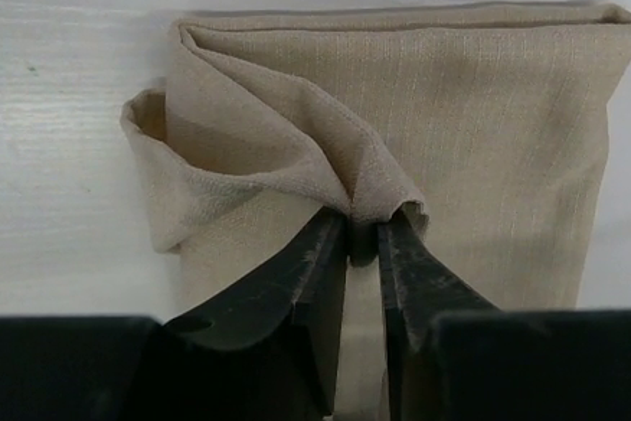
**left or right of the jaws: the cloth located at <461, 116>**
right

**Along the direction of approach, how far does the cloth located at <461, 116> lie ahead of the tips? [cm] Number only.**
5.8

